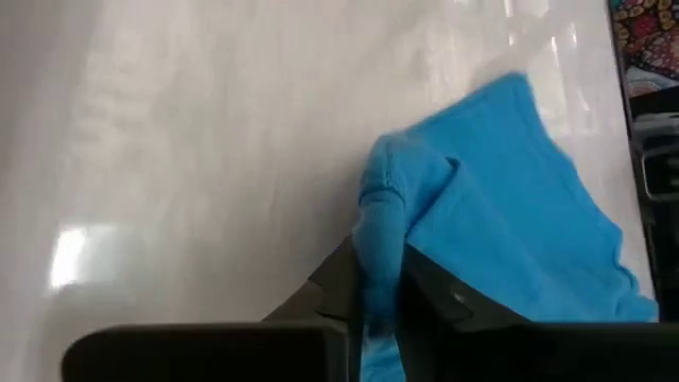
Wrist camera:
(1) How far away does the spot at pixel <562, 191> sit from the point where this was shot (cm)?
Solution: 26
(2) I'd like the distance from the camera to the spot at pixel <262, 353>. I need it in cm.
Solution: 4
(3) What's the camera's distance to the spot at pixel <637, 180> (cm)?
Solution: 34
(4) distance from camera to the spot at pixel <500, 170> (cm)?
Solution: 24
